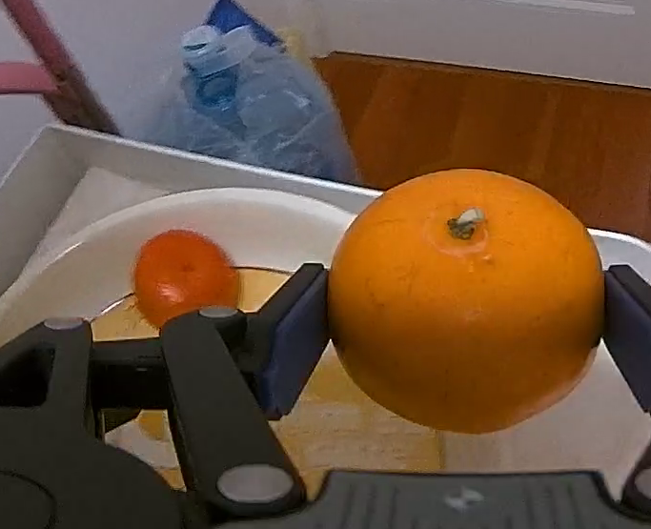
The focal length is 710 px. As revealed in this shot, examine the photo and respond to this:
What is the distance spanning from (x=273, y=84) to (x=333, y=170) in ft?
0.507

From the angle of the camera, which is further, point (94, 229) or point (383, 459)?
point (94, 229)

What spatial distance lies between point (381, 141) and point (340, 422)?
111.2 centimetres

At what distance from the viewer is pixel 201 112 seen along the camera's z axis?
2.866ft

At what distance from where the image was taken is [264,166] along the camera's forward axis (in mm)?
839

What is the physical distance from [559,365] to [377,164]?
1.186 m

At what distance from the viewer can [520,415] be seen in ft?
0.414

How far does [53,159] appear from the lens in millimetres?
310

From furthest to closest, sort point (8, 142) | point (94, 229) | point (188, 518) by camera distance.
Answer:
point (8, 142), point (94, 229), point (188, 518)

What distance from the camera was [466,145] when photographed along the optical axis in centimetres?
125.2

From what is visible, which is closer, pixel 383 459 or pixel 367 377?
pixel 367 377

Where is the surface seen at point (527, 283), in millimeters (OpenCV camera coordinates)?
(34, 4, 118)

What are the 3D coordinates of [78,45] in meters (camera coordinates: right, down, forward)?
(-0.345, -0.279, 0.897)

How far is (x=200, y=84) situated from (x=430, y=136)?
0.563 meters

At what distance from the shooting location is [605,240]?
0.215m

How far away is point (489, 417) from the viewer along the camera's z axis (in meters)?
0.125

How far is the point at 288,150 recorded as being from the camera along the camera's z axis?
0.861 meters

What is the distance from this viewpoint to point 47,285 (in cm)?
26.5

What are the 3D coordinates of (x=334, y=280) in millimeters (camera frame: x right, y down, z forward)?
(2, 3, 134)

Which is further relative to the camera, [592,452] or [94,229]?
[94,229]

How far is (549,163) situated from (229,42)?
62.6 centimetres

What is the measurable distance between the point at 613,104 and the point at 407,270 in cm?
124.0

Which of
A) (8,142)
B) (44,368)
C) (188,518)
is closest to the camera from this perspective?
(188,518)
